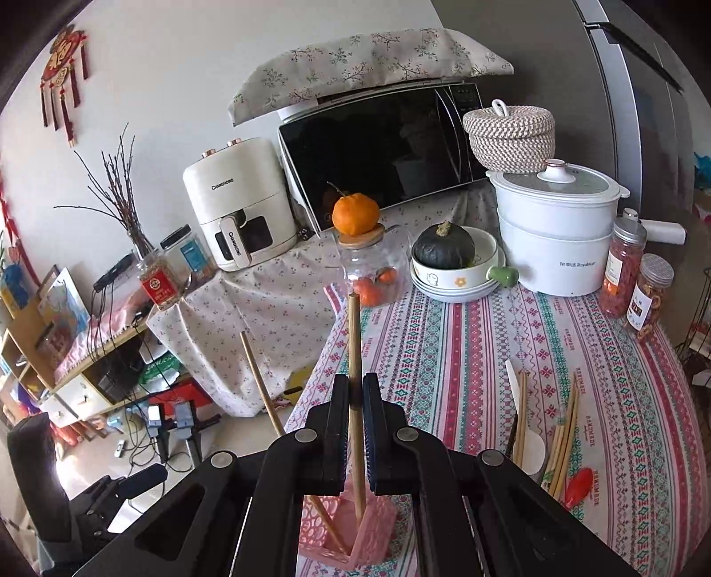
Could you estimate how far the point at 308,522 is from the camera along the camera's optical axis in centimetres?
19.0

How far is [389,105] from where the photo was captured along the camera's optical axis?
16.52 inches

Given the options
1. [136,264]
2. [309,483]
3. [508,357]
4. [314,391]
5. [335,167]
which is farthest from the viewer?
[136,264]

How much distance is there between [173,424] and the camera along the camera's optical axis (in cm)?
73.1

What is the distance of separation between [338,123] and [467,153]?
28.8 cm

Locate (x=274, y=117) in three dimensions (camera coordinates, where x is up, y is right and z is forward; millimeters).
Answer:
(559, -236, 613)

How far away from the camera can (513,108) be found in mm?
338

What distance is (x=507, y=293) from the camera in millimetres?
407

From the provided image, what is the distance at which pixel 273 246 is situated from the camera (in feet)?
1.95

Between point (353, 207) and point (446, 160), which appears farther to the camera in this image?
point (446, 160)

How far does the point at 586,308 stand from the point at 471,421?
0.879ft

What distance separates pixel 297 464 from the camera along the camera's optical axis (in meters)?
0.06

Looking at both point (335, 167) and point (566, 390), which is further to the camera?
point (335, 167)

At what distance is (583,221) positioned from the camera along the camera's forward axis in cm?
25.4

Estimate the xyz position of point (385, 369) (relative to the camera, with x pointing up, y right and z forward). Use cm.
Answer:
(-8.0, 4.0, 37.5)

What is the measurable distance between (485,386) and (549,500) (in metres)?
0.29

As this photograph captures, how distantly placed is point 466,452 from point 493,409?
61 millimetres
